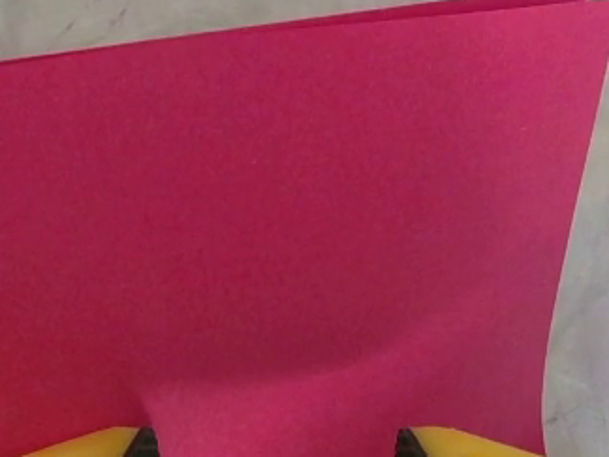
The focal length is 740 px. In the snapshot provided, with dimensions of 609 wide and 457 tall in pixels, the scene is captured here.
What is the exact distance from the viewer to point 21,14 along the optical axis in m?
0.067

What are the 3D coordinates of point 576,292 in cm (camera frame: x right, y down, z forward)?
(4.9, 1.1, 13.8)

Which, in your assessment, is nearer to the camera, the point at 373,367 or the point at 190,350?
the point at 190,350

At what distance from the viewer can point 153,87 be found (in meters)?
0.077

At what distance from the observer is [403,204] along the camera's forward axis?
0.104 m

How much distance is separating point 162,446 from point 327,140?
44mm

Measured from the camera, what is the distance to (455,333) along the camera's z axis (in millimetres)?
121

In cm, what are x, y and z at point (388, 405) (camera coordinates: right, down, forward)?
(1.3, 2.7, 11.7)

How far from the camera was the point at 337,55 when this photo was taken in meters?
0.088

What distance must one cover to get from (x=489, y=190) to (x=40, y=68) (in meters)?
0.069

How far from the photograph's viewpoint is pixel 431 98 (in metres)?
0.100

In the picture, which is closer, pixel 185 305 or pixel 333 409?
pixel 185 305

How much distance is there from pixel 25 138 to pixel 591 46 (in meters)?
0.086

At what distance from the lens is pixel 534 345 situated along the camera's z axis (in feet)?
0.442

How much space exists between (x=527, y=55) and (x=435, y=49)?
1.8cm

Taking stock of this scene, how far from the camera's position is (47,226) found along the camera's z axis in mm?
76

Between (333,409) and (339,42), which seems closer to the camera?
(339,42)

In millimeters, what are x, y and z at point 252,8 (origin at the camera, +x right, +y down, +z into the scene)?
(-6, -24, 81)

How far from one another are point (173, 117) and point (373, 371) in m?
0.053

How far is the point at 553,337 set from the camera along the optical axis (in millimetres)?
139

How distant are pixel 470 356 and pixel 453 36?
0.054 m
